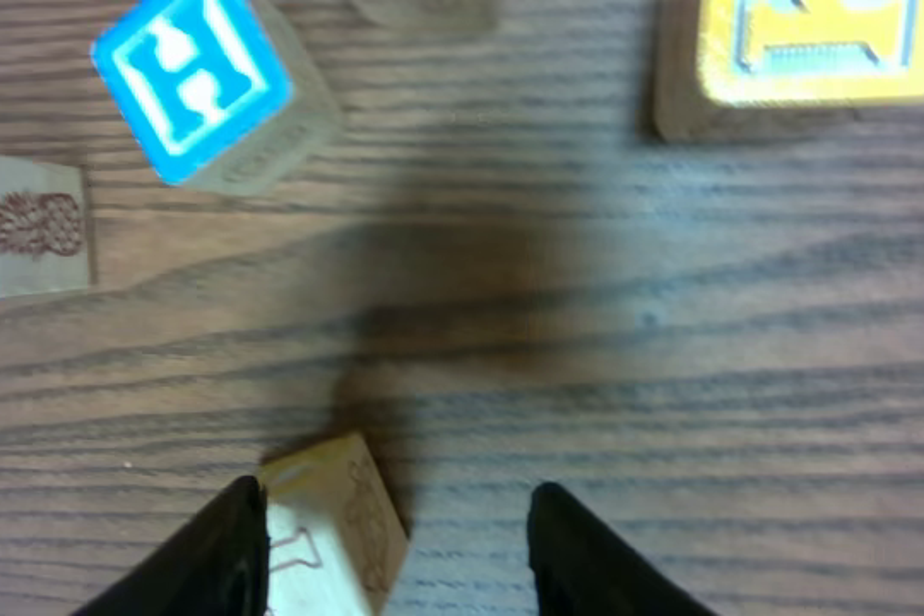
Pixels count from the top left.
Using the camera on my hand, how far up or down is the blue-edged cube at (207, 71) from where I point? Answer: 68 millimeters up.
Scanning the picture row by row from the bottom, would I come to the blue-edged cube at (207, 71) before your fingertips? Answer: No.
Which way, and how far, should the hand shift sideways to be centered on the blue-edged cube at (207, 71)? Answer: 35 millimeters to the left.
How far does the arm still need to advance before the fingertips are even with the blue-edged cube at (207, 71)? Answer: 32 millimeters.
